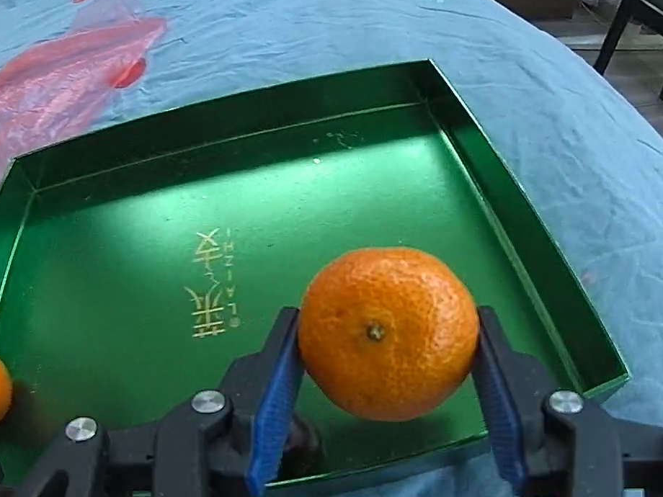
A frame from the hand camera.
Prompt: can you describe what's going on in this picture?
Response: a gripper with dark fingers and blue pads is holding an orange citrus fruit over a shiny green tray with gold lettering. the tray sits on a light blue cloth, with some pinkish see-through plastic at the upper left. part of another orange round thing shows at the left edge.

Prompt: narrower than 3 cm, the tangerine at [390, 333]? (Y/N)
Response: N

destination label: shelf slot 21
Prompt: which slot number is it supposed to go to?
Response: slot 21

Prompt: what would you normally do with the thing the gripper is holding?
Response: peel it and eat it

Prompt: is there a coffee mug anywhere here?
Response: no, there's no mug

